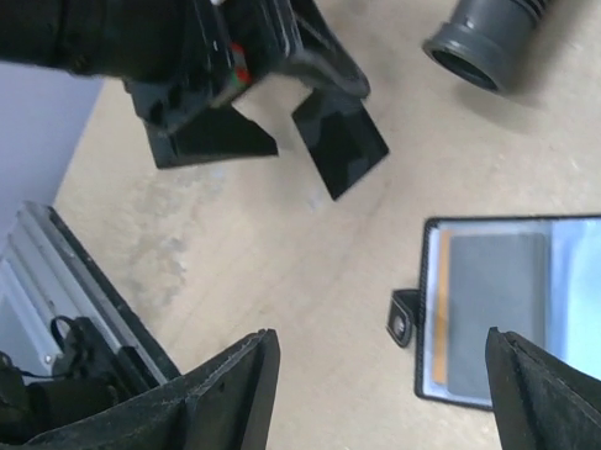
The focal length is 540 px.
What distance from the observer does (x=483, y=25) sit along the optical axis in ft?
0.842

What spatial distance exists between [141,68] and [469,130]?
0.584 feet

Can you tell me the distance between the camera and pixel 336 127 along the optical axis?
37.3 centimetres

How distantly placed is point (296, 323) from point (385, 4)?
0.742 feet

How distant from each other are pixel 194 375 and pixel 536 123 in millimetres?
238

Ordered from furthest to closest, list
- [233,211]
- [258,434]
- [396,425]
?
[233,211]
[396,425]
[258,434]

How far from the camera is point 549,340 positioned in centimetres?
24.5

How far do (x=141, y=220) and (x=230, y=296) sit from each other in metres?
0.143

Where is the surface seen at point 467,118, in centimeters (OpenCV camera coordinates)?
(9.8, -6.3, 30.5)

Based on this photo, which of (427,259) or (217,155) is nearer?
(427,259)

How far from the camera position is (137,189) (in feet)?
1.733

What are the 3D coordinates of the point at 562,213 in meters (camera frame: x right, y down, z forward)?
(0.135, -0.006, 0.259)

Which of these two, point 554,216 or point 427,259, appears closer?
point 554,216

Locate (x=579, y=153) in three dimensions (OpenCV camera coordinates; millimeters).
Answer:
(144, -37, 257)

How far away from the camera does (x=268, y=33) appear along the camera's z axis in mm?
260

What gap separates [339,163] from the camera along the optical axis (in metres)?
0.366

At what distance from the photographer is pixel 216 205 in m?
0.448

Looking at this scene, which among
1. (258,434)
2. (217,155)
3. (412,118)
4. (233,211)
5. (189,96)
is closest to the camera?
(258,434)

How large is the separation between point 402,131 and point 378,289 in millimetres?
101

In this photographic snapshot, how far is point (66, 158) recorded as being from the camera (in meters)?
0.669

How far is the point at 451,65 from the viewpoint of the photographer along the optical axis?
0.296m

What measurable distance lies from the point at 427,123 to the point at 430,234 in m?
0.070

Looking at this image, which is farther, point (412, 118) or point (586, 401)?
point (412, 118)
